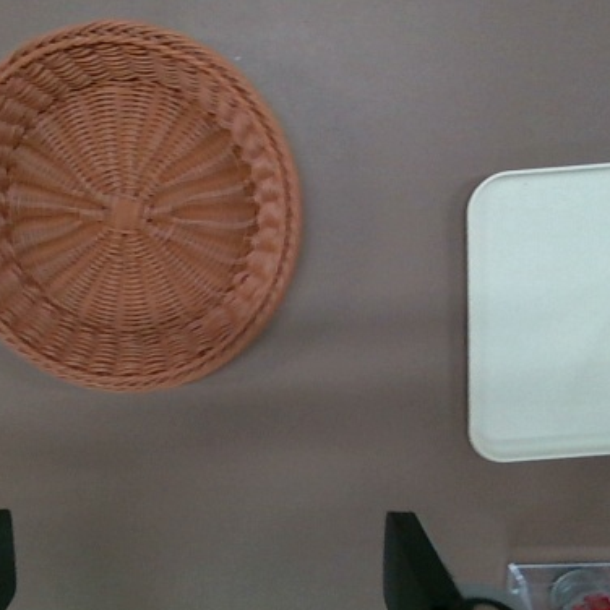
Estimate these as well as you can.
<question>Looking at the image, is the round reddish-brown wicker basket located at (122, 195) situated on the gripper's left or right?
a) right
b) left</question>
<answer>b) left</answer>
<question>Would the gripper still be short of the round reddish-brown wicker basket after advancing 0.8 m in the direction it points?
a) No
b) Yes</question>
<answer>a) No</answer>
<question>Given the wrist camera frame, should the end effector be moved up or down to point directly at the round reddish-brown wicker basket?
a) up
b) down</question>
<answer>a) up</answer>
